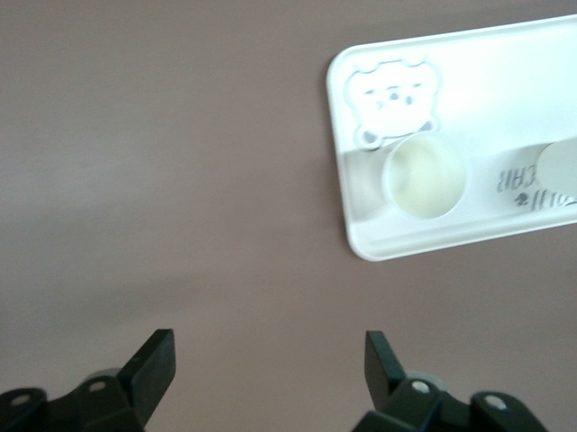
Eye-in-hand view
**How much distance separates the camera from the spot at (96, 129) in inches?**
13.3 inches.

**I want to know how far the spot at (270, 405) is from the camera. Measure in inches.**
16.0 inches.

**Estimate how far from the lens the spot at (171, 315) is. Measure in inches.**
14.8 inches.

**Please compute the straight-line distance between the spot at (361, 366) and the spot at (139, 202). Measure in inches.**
12.1 inches.

